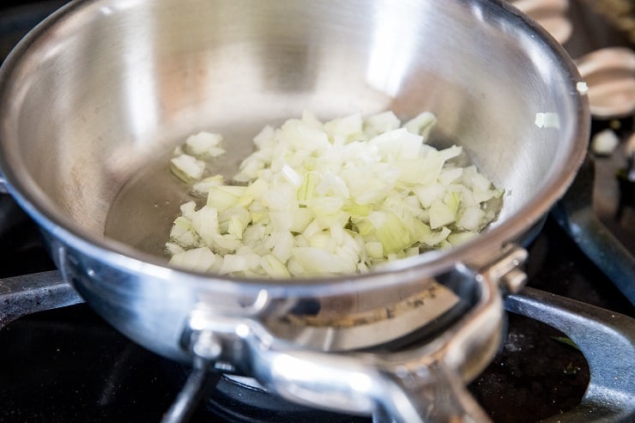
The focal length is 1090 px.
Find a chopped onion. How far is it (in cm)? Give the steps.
Pixel: (328, 198)
Endpoints: (176, 219), (500, 190)
Size in the image = sqrt((500 - 176)^2 + (219 - 190)^2) = 325 px
True size ≈ 12.7 cm
Depth = focal length * true size / size in the image = 1090 * 12.7 / 325 = 42.6 cm
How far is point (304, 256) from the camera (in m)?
0.394
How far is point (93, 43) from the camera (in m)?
0.433
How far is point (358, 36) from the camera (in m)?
0.474
